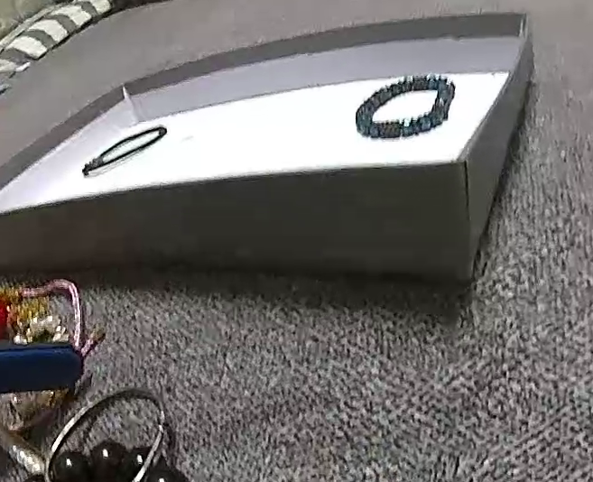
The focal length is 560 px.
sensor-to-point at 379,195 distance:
0.142m.
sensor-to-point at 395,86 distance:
0.290m.
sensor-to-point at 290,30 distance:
0.531m.
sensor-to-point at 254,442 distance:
0.150m.
